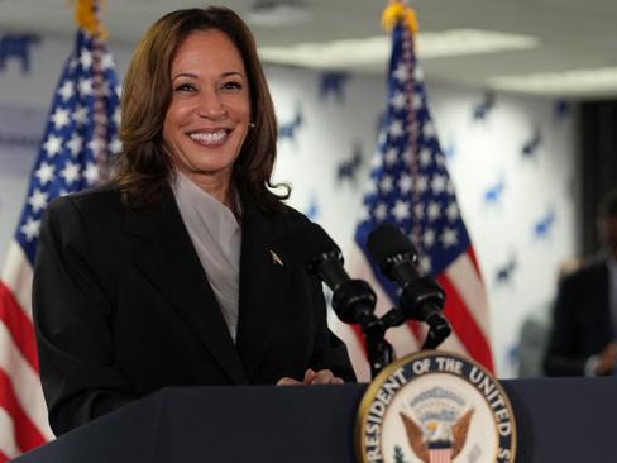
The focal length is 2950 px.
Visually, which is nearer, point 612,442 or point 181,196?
point 612,442

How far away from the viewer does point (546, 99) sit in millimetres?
22979

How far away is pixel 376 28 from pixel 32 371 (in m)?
8.31

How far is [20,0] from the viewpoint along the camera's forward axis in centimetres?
1385

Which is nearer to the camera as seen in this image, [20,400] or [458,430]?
[458,430]

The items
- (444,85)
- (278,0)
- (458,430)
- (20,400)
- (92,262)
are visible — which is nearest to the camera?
(458,430)

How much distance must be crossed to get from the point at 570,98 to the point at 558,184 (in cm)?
69

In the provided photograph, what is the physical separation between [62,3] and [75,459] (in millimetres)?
11186

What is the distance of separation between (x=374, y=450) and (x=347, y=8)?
12.0m

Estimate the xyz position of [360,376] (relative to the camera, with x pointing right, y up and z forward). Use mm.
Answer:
(133, -368, 7498)

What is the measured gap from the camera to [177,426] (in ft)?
8.53

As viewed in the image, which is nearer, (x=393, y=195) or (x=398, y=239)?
(x=398, y=239)

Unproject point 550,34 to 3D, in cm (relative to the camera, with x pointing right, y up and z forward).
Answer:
(137, 112, 1672)

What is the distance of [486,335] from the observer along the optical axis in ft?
27.6

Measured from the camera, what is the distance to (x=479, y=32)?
16.4 metres

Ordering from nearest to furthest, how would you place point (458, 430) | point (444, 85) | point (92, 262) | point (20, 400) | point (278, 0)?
point (458, 430), point (92, 262), point (20, 400), point (278, 0), point (444, 85)

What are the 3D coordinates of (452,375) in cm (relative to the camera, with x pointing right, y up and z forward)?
(13, -13, 271)

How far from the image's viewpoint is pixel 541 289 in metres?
22.6

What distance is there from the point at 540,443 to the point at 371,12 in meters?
12.0

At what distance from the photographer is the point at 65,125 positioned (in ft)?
26.4

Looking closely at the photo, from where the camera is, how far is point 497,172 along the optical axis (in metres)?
21.8

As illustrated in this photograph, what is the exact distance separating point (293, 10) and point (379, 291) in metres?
6.46

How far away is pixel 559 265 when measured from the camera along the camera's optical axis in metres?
22.9
